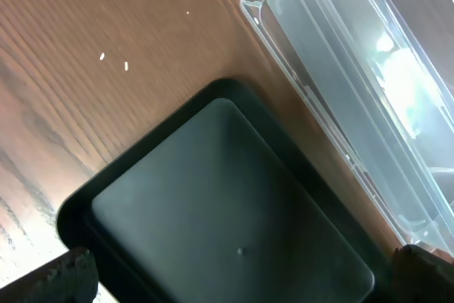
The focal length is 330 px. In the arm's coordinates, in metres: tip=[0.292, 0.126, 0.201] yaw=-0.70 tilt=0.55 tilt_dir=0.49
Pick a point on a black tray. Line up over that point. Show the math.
Black tray: at (225, 239)
Going straight down, the gripper lands at: (189, 196)
Gap right in the picture ≈ 0.034 m
Gap up in the picture ≈ -0.038 m
Picture right, in the arm's axes = (cos(yaw), sin(yaw)) = (cos(-0.70), sin(-0.70)) = (0.765, -0.644)
Picture up, in the arm's axes = (-sin(yaw), cos(yaw)) = (0.644, 0.765)
Move = gap right × picture right + gap up × picture up = 0.034 × (0.765, -0.644) + (-0.038) × (0.644, 0.765) = (0.002, -0.051) m
New position = tip + move = (0.292, 0.126) + (0.002, -0.051) = (0.294, 0.075) m
Length of the move = √(0.002² + (-0.051)²) = 0.051 m
Already lined up (within 0.02 m)? 0.051 ≥ 0.02, so no
